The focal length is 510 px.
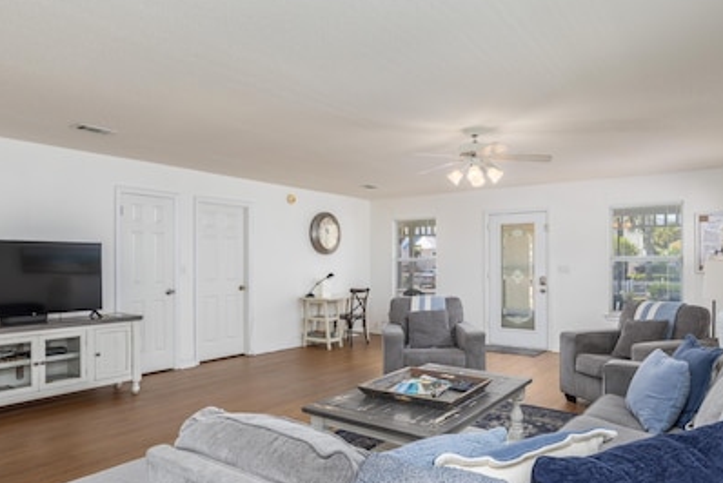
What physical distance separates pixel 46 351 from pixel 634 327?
4.80 m

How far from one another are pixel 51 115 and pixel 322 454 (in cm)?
371

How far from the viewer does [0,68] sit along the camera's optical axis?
9.69 feet

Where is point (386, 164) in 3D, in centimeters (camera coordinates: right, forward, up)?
(28, 531, 78)

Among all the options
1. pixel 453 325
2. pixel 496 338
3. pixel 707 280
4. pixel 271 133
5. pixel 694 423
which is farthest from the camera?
pixel 496 338

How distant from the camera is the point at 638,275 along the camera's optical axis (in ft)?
19.3

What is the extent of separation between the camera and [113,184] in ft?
17.2

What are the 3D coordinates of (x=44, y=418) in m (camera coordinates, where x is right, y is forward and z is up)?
(-2.39, 4.00, -1.36)

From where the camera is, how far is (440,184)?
257 inches

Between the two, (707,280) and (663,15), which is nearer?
(663,15)

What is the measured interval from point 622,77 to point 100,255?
4.46 metres

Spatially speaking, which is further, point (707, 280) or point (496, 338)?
point (496, 338)

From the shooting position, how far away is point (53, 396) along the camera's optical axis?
4.51 meters

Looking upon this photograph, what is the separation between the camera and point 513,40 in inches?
96.7

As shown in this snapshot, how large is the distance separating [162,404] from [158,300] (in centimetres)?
154

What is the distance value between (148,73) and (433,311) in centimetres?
323

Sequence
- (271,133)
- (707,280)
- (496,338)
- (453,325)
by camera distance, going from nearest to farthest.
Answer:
1. (707,280)
2. (271,133)
3. (453,325)
4. (496,338)

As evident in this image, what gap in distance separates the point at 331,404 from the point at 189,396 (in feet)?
7.39

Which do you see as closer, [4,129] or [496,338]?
[4,129]

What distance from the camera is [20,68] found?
2944 mm

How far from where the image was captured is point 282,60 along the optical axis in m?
2.76

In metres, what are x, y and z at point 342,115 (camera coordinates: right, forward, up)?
(-0.12, 3.67, 0.88)

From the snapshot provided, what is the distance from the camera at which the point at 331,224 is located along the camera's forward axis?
299 inches
